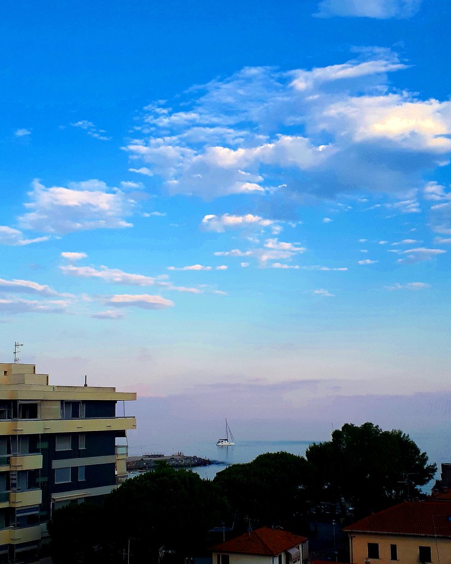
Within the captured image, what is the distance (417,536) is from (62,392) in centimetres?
2303

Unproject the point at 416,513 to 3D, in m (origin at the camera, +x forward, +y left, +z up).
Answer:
(35.76, -11.15, -13.51)

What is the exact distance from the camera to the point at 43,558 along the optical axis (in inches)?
1407

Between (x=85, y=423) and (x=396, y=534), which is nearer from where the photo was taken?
(x=396, y=534)

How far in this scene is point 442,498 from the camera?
46.2m

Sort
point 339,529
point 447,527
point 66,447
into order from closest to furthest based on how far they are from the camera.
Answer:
point 447,527, point 66,447, point 339,529

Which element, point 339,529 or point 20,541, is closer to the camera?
point 20,541

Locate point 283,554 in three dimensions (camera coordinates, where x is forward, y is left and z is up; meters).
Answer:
(34.39, -3.26, -15.37)

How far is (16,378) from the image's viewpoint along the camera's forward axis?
3835 cm

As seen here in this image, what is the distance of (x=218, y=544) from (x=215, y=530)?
2.97m

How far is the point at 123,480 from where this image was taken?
44740mm

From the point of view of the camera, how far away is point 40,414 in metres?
38.3

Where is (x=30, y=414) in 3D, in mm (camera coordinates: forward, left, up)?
(38080, 12243, -8331)

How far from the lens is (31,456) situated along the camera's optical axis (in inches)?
1423

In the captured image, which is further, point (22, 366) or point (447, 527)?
point (22, 366)

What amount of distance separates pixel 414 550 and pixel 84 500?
68.4 feet

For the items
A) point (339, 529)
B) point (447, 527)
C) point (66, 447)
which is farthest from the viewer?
point (339, 529)

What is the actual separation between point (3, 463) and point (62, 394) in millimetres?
5760

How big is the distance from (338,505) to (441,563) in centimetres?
3979

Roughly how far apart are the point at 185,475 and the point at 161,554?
595cm

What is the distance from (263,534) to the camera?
117ft

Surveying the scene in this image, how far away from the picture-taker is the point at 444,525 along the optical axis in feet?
111

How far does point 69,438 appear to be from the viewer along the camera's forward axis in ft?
132
